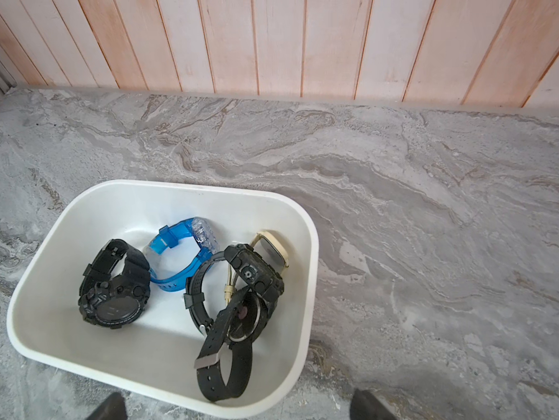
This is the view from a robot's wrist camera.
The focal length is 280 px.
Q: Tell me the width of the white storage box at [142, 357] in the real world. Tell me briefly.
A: The real-world width of the white storage box at [142, 357] is close to 16.7 centimetres.
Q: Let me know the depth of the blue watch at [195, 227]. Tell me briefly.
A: The estimated depth of the blue watch at [195, 227] from the camera is 27.4 centimetres.
